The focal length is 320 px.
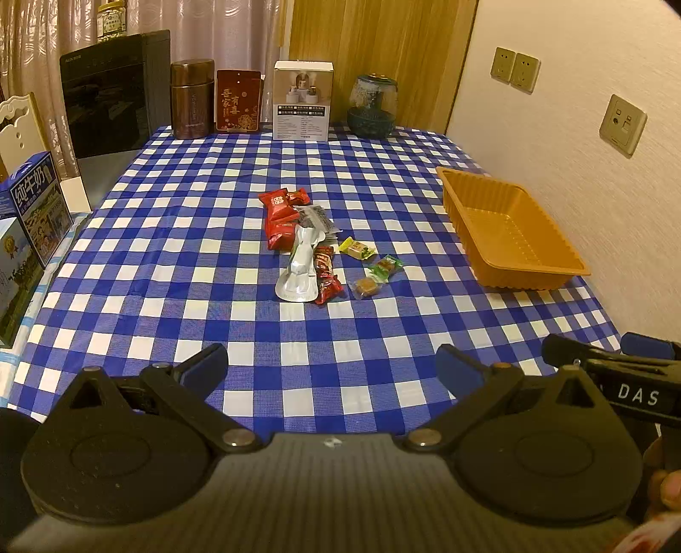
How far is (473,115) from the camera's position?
2.527 feet

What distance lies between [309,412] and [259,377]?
0.194 ft

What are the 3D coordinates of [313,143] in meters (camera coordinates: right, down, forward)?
(-0.042, -0.302, 0.724)

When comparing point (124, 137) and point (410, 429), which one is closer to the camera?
point (410, 429)

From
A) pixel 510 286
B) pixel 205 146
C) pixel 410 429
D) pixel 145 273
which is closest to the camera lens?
pixel 410 429

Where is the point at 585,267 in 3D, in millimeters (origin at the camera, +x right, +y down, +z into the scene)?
(393, -1, 376)

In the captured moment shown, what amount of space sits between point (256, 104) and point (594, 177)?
0.750 meters

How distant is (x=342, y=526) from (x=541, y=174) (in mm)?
732

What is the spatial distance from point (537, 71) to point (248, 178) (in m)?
0.676

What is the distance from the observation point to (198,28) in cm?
115.6

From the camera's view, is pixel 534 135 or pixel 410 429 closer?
pixel 410 429

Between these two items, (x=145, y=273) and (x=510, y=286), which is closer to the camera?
(x=145, y=273)

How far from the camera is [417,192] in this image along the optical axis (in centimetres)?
60.2

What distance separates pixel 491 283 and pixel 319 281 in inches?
9.50

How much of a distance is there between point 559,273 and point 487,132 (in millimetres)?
523

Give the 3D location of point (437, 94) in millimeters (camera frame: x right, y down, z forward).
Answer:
(322, -527, 821)

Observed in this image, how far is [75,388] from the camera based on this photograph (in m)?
0.065

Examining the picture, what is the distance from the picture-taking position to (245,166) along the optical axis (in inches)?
23.70

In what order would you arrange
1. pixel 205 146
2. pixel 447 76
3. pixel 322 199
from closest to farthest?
pixel 322 199, pixel 205 146, pixel 447 76

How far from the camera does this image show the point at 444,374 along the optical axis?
126 millimetres

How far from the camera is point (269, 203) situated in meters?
0.478

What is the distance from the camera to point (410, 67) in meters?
0.751

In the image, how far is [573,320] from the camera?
0.384 m
